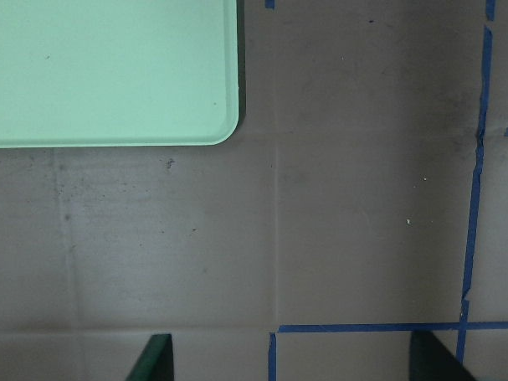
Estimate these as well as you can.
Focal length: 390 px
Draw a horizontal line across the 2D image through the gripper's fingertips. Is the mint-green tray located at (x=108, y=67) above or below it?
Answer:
above
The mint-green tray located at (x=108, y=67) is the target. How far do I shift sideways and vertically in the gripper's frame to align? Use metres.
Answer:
0.179 m to the left / 0.179 m up
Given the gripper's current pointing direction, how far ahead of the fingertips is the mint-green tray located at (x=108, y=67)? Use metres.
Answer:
about 0.279 m
